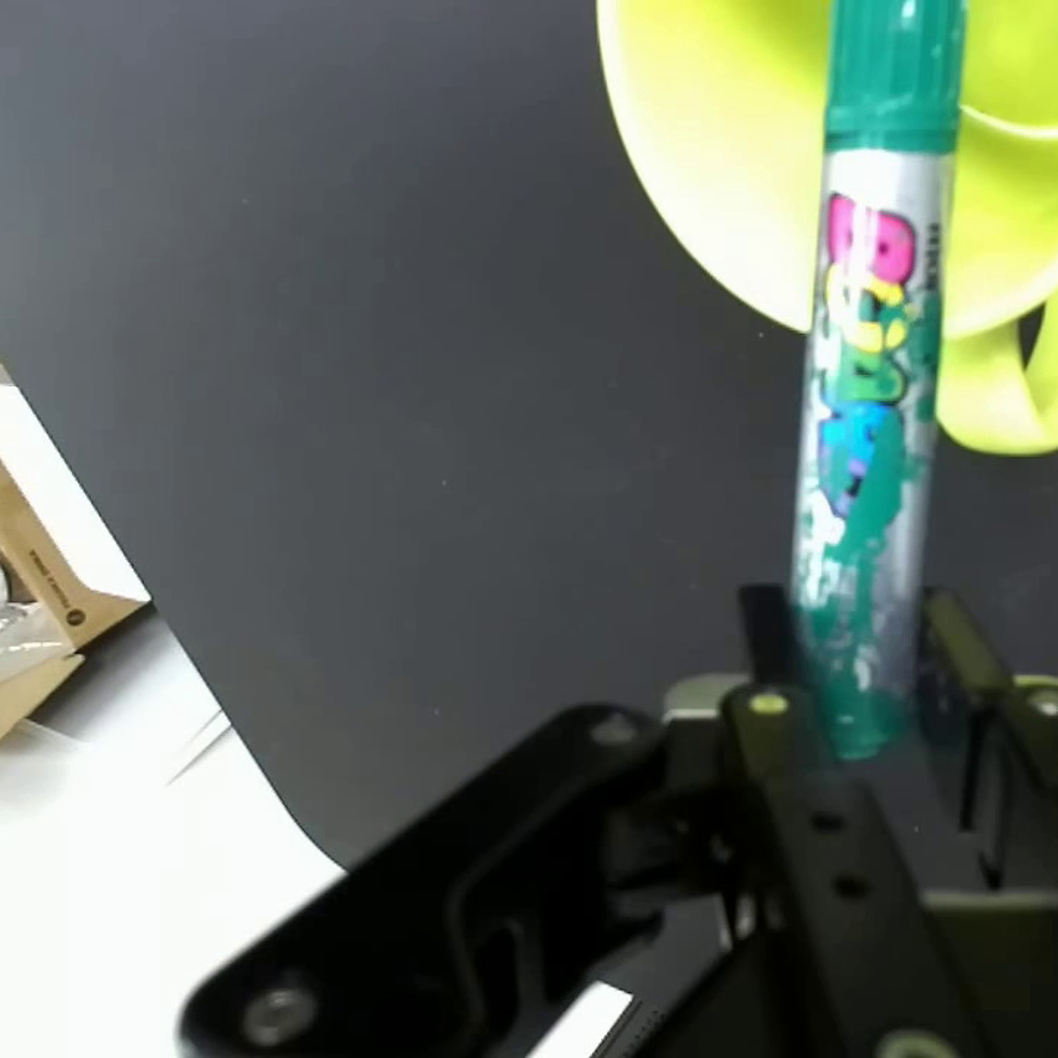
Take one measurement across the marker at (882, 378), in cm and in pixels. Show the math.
Real span ≈ 1.8 cm
Edges: (807, 373), (935, 382)
Span in the image = √((935 − 807)² + (382 − 373)²) = 128 px
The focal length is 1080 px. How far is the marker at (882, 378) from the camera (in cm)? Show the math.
Distance from the camera = focal length × real span ÷ span in the image = 1080 × 1.8 ÷ 128 = 15.2 cm
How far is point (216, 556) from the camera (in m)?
0.627
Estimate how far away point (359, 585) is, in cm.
54.1
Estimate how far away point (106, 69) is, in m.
0.428
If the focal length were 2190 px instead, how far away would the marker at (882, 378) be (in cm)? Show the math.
Distance from the camera = focal length × real span ÷ span in the image = 2190 × 1.8 ÷ 128 = 30.8 cm
